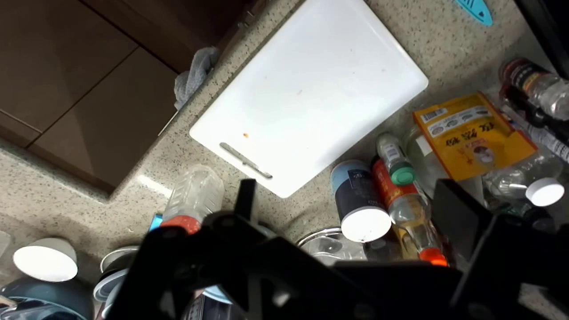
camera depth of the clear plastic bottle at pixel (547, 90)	46.6 centimetres
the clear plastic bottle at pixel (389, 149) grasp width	3.7 centimetres
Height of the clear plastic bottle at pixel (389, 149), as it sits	11.6 centimetres
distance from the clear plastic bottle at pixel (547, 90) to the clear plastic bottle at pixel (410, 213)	26.1 centimetres
